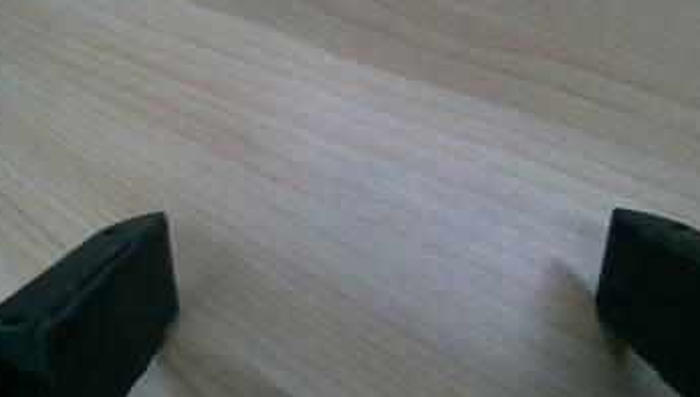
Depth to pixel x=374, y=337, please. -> Approx. 9.4 centimeters
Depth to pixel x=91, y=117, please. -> Approx. 11.8 centimeters
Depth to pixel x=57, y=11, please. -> Approx. 13.6 centimeters
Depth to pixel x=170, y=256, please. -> Approx. 8.0 centimeters
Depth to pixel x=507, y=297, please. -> Approx. 9.8 centimeters
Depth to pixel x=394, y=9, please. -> Approx. 13.7 centimeters
